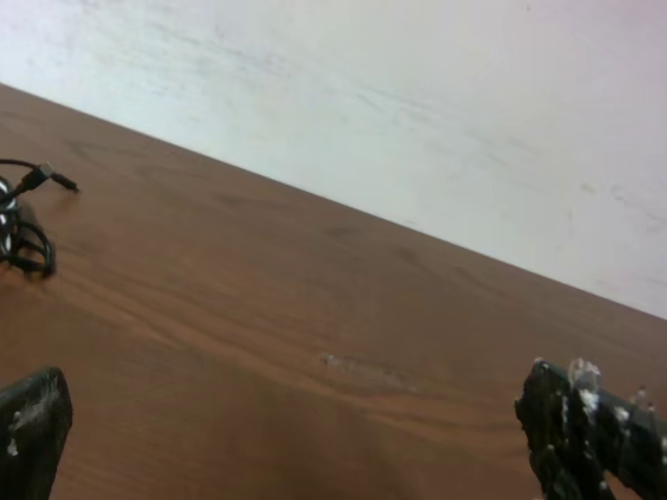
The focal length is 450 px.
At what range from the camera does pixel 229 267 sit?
0.413 m

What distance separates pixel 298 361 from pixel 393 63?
1.229 feet

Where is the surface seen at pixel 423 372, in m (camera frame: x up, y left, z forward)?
(-0.102, -0.073, 0.384)

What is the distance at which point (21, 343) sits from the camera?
0.880 feet

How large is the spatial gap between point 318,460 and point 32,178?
34.7cm

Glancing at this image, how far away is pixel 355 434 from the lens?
12.05 inches

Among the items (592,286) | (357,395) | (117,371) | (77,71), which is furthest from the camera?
(592,286)

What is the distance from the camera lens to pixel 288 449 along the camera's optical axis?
0.910ft

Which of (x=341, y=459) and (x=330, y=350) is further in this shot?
(x=330, y=350)

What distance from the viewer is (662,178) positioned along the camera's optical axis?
1.890ft

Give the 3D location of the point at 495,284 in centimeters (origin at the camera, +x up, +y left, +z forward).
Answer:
(-4.1, -19.5, 57.2)

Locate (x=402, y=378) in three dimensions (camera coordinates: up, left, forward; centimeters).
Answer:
(-10.3, -5.4, 36.8)

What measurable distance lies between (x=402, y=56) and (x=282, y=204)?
0.732 feet

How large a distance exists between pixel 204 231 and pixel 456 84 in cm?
33.8

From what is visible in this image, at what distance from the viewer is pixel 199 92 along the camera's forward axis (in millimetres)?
571

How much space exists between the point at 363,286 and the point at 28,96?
0.528 m

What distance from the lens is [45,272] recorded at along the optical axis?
32.5 cm

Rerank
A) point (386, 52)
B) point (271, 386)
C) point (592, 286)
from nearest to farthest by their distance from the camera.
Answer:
point (271, 386), point (386, 52), point (592, 286)

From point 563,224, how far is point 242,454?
20.46 inches

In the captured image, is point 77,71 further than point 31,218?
Yes

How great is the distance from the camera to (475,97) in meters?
0.549

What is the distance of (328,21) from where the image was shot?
0.521m

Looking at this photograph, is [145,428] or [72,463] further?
[145,428]
